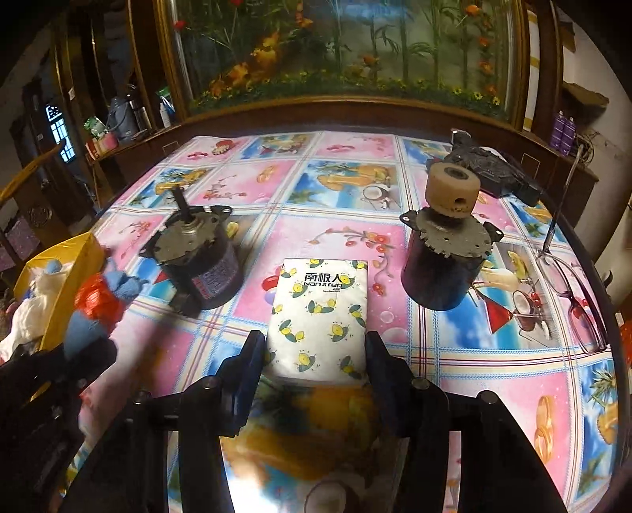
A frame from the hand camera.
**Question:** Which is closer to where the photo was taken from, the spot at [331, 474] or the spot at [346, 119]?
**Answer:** The spot at [331, 474]

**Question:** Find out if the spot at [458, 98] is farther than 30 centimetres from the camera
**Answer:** Yes

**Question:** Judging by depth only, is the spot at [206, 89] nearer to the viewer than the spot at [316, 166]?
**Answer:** No

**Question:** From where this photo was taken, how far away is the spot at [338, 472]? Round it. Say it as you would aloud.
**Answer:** Ten centimetres

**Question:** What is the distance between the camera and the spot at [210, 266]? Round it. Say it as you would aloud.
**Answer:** Sixteen centimetres

